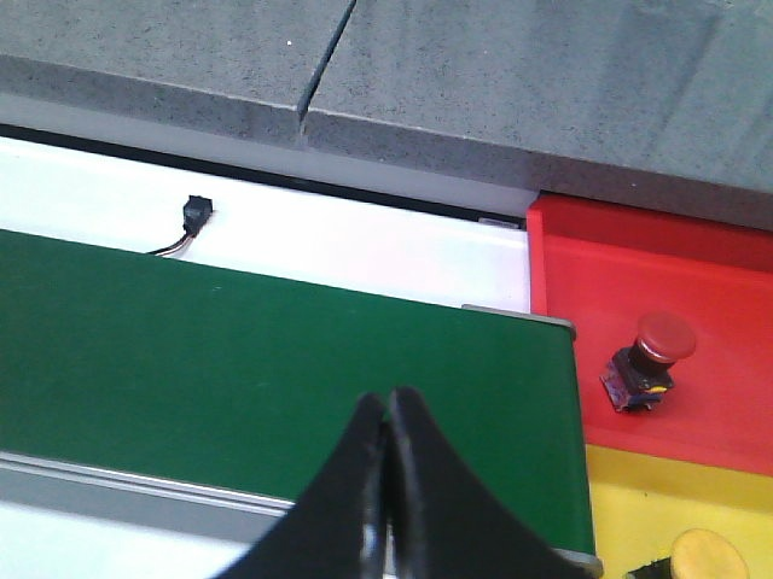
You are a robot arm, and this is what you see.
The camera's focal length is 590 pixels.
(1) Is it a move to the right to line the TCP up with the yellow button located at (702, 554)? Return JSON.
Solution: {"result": true}
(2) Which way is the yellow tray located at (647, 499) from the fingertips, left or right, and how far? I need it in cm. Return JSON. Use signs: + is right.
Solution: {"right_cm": 17.0}
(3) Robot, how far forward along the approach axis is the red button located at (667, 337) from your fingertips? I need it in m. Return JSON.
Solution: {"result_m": 0.260}
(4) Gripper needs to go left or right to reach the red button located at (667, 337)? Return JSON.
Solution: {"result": "right"}
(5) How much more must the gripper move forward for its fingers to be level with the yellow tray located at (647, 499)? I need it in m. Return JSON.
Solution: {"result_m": 0.222}
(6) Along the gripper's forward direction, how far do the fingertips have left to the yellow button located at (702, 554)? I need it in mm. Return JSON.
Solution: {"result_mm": 134}
